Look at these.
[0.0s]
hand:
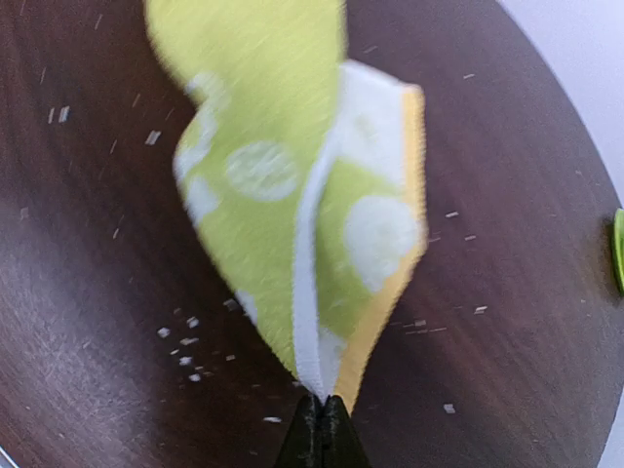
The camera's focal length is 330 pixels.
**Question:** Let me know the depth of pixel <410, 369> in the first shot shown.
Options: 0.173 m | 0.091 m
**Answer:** 0.173 m

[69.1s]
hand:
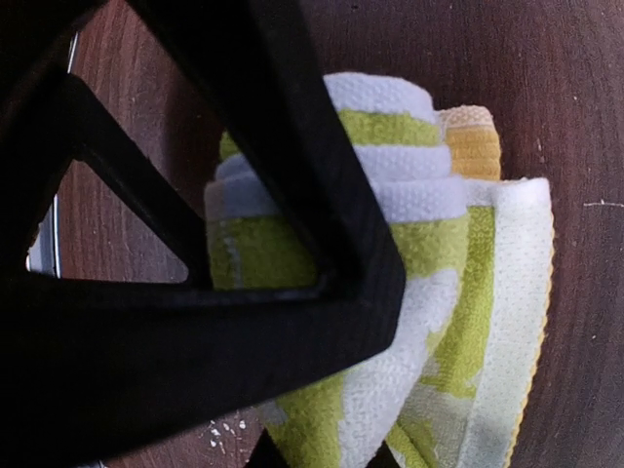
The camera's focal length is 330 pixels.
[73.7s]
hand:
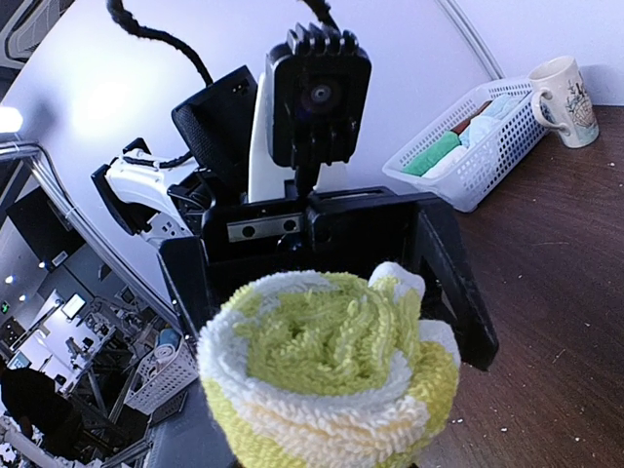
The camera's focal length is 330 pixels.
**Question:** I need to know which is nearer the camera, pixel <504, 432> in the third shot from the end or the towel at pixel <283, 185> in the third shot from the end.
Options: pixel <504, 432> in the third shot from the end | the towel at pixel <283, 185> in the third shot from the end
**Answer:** the towel at pixel <283, 185> in the third shot from the end

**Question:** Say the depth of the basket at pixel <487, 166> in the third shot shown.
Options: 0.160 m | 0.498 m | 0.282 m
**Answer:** 0.498 m

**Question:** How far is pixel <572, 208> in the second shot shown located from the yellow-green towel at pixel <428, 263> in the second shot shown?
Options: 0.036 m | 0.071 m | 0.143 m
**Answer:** 0.071 m

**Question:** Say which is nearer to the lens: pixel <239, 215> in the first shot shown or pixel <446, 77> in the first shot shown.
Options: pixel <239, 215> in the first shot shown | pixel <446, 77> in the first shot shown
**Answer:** pixel <239, 215> in the first shot shown

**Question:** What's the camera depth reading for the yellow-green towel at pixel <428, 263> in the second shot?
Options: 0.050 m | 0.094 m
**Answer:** 0.050 m

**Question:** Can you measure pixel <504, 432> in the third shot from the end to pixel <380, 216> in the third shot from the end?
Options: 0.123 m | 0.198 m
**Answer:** 0.198 m

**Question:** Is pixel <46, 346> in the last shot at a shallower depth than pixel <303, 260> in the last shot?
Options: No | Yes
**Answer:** No

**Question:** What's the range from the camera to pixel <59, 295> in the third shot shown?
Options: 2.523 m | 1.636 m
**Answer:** 2.523 m

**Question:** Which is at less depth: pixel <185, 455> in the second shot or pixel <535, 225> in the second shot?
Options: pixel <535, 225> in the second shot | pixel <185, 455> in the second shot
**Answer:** pixel <535, 225> in the second shot

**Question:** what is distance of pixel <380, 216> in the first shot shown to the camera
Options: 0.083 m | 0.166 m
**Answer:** 0.166 m

